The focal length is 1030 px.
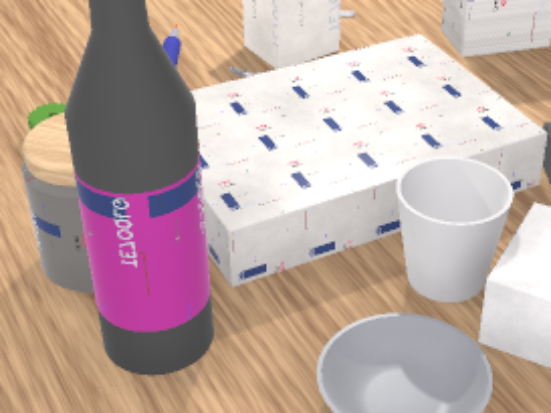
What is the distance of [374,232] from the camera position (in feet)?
2.617

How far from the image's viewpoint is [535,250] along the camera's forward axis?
0.696 m

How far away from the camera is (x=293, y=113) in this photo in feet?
2.802

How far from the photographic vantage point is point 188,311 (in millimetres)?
674

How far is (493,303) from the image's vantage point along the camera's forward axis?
0.683 metres

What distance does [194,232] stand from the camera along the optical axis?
0.647 meters

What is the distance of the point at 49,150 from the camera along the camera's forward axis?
714 millimetres

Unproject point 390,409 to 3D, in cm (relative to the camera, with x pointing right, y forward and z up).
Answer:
(7.4, 65.9, -13.0)

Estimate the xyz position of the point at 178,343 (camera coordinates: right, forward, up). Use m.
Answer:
(-0.063, 0.684, -0.090)

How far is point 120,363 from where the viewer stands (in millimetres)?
699

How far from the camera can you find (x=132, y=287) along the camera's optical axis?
64.9 cm
